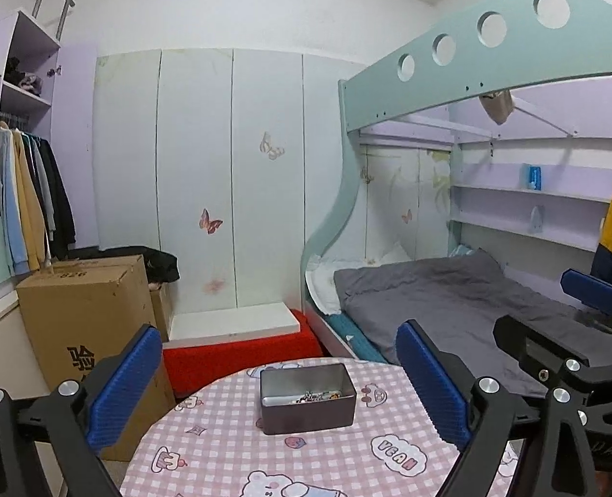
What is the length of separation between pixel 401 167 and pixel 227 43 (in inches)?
49.84

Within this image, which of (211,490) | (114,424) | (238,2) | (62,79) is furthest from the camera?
(238,2)

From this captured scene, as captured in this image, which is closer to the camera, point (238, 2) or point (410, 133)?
point (238, 2)

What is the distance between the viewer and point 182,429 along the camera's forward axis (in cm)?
38.3

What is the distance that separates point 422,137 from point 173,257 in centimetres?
163.4

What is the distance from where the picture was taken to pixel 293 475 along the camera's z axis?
316 mm

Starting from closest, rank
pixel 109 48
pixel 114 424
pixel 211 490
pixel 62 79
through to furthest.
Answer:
pixel 114 424 → pixel 211 490 → pixel 62 79 → pixel 109 48

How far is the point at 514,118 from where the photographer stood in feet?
4.41

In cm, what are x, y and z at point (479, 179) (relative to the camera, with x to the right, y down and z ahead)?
(116.3, -44.4, 171.9)

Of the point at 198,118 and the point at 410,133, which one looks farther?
the point at 410,133

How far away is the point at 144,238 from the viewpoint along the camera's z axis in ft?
4.53

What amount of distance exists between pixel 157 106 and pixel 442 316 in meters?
1.67

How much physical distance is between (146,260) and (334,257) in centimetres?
103.1

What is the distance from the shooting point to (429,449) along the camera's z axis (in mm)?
340

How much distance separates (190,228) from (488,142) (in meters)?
1.89

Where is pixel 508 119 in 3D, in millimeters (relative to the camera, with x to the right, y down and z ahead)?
(1253, -760, 1390)

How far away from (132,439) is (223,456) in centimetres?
84.4

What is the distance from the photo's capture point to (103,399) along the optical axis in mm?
66

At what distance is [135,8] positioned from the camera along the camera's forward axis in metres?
1.07

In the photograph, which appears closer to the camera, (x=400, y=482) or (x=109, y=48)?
(x=400, y=482)

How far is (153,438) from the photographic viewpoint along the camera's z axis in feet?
1.15

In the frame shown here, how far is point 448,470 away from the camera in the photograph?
29.4cm

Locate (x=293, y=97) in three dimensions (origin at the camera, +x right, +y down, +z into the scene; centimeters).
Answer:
(-5.6, -82.2, 148.7)
